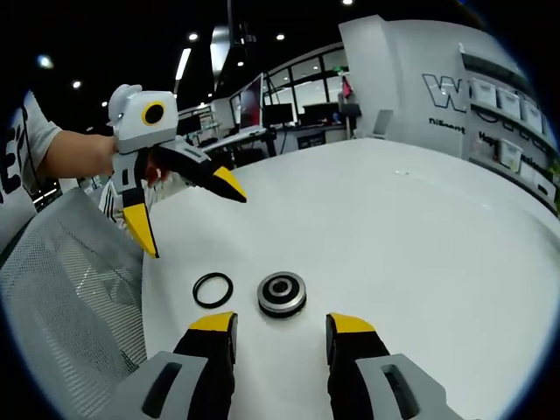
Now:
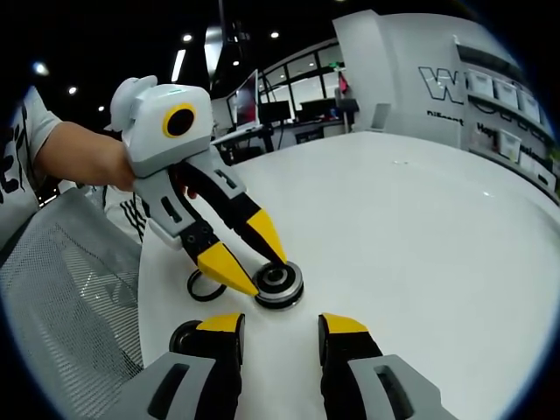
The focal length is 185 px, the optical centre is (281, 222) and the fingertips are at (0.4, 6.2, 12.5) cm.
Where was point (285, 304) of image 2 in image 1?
[289, 314]
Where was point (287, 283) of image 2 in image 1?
[291, 295]
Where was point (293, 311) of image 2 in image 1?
[296, 319]
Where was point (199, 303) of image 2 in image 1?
[205, 310]
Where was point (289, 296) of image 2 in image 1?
[292, 307]
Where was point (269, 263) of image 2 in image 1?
[274, 274]
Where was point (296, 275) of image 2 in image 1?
[300, 287]
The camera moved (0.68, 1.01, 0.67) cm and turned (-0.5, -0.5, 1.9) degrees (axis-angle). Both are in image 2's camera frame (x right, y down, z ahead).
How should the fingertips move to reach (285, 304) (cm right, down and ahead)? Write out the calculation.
In image 1: (289, 314)
Lens distortion: small
With the camera's turn undone = (289, 314) rotated by (0.5, 0.5, -1.9) degrees = (294, 312)
Disparity in x = 294 - 285 = 9 px, too small to triangulate
Depth by eye ≈ 13.1 cm
Right of the camera ≈ 0.3 cm
Down from the camera ≈ 6.3 cm
Offset = (right, down, depth) - fingertips = (0.3, 6.3, 13.1) - (0.4, 6.2, 12.5) = (-0.1, 0.1, 0.6) cm
Between the fingers? maybe
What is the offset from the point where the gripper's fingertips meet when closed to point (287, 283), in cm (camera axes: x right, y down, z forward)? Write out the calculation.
In image 1: (291, 295)
Lens distortion: small
With the camera's turn undone = (291, 295) rotated by (0.5, 0.5, -1.9) degrees = (295, 293)
Disparity in y = 293 - 283 = 10 px
Pixels from centre = 293 - 222 = 71 px
Depth = (focal length · move down - pixels from centre · move ahead) / disparity = (185 · 1.01 - 71 · 0.67) / 10 = (186.85 - 47.57) / 10 = 139.28 / 10 = 13.9 cm
Right of the camera ≈ 0.4 cm
Down from the camera ≈ 4.8 cm
Offset = (right, down, depth) - fingertips = (0.4, 4.8, 13.9) - (0.4, 6.2, 12.5) = (0.0, -1.4, 1.4) cm
Between the fingers? maybe
